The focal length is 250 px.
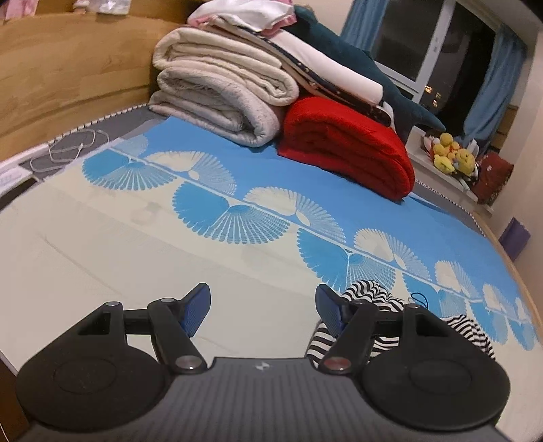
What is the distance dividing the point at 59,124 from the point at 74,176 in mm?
285

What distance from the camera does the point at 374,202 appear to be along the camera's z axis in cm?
87.3

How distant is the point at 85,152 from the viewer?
22.10 inches

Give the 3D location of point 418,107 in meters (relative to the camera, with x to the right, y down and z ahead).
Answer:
(0.659, -0.530, 0.861)

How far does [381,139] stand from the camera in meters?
0.807

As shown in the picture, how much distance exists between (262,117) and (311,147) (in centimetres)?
21.2

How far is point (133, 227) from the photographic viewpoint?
1.443ft

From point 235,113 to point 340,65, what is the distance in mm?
462

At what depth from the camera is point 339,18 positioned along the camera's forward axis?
959 millimetres

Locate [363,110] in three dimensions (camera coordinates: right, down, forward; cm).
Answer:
(38.2, -46.8, 86.6)

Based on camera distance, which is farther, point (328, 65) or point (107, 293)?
point (328, 65)

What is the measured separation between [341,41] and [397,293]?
1.012 metres

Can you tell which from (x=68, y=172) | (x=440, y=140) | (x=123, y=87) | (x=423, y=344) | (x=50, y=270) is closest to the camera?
(x=423, y=344)

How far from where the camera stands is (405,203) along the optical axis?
0.987 metres

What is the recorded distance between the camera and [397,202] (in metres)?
0.954

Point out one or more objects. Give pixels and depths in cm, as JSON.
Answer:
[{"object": "folded red blanket", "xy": [350, 150], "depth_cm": 85.8}]

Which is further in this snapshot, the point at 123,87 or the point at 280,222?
the point at 123,87

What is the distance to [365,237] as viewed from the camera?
0.663 m
